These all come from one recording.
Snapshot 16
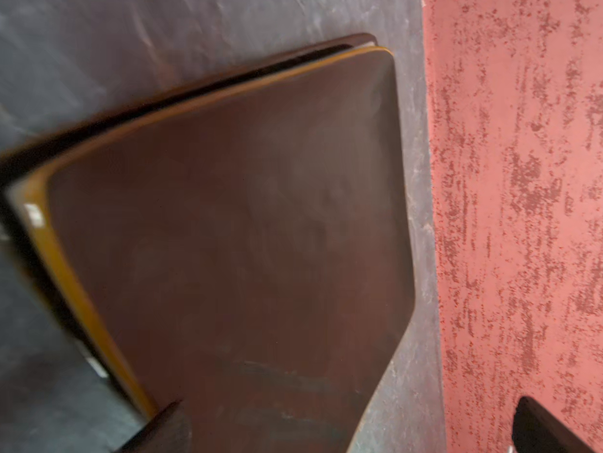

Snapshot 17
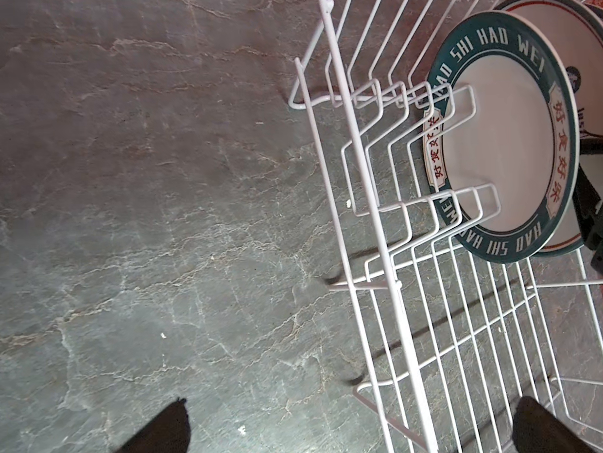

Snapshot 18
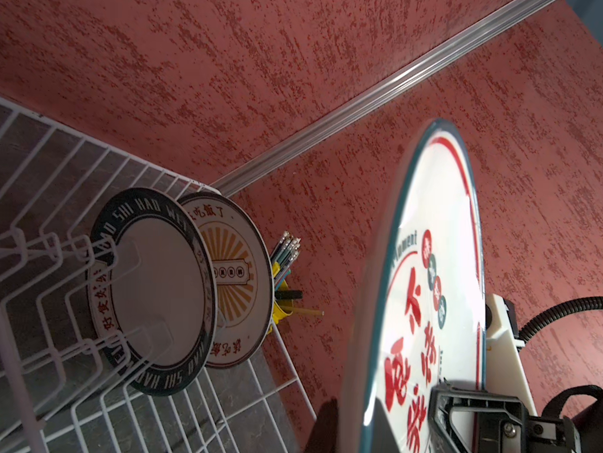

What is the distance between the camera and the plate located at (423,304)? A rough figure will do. ~6 inches.
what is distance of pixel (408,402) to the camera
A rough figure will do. ~5 inches.
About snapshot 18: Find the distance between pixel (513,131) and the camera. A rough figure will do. ~26 inches.
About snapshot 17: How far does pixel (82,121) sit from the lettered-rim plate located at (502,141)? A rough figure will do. ~11 inches.
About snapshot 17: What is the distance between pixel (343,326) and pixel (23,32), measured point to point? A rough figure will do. ~11 inches.
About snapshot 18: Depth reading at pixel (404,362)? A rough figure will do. ~5 inches.
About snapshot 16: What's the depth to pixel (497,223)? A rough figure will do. ~15 inches.
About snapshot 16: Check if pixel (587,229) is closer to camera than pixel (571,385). Yes.
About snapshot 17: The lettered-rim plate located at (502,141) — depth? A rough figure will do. ~9 inches.
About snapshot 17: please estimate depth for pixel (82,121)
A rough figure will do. ~9 inches.
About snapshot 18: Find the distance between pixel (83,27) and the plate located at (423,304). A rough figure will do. ~18 inches.
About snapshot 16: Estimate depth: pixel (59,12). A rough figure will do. ~4 inches.
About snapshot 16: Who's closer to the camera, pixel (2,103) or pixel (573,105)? Pixel (2,103).
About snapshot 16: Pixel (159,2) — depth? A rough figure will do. ~5 inches.
